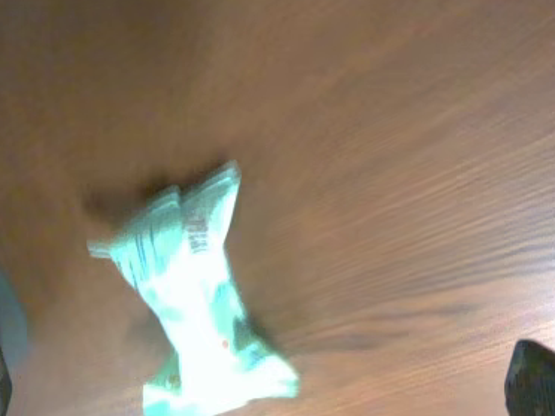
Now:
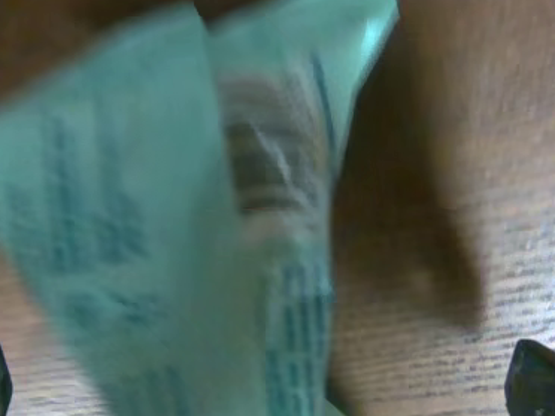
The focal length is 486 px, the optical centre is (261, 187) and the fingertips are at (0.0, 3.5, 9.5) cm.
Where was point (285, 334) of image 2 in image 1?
[214, 293]
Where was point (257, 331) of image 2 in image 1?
[205, 296]
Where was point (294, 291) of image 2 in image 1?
[216, 281]
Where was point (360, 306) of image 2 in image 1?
[255, 291]
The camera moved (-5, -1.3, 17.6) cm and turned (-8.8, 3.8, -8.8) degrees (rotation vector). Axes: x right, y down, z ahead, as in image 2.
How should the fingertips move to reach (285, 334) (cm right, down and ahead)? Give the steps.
In image 1: (214, 293)
Lens distortion: small
Corrected for the turn = (214, 293) rotated by (8.8, -3.8, 8.8) degrees = (173, 207)
Parallax in y = 207 − 334 = -127 px
Pixels from centre = 207 − 187 = 20 px
Depth = (focal length × move down − pixels from centre × move ahead) / parallax = (486 × (-1.3) − 20 × 17.6) / (-127) = (-631.8 − 352) / (-127) = -983.8 / (-127) = 7.7 cm
Right of the camera = (x − centre x) × depth / focal length = (285 − 261) × 7.7 / 486 = 0.4 cm
Down from the camera = (y − centre y) × depth / focal length = (334 − 187) × 7.7 / 486 = 2.3 cm
Offset = (right, down, depth) − fingertips = (0.4, 2.3, 7.7) − (0.0, 3.5, 9.5) = (0.4, -1.2, -1.8) cm
If I closed now, would that point be between the fingertips? maybe
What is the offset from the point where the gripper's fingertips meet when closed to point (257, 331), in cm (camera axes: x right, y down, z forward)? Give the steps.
In image 1: (205, 296)
Lens distortion: small
Corrected for the turn = (205, 296) rotated by (8.8, -3.8, 8.8) degrees = (163, 209)
Parallax in y = 209 − 331 = -122 px
Pixels from centre = 209 − 187 = 22 px
Depth = (focal length × move down − pixels from centre × move ahead) / parallax = (486 × (-1.3) − 22 × 17.6) / (-122) = (-631.8 − 387.2) / (-122) = -1019 / (-122) = 8.4 cm
Right of the camera = (x − centre x) × depth / focal length = (257 − 261) × 8.4 / 486 = -0.1 cm
Down from the camera = (y − centre y) × depth / focal length = (331 − 187) × 8.4 / 486 = 2.5 cm
Offset = (right, down, depth) − fingertips = (-0.1, 2.5, 8.4) − (0.0, 3.5, 9.5) = (-0.1, -1.0, -1.1) cm
If I closed now, would that point be between the fingertips? maybe
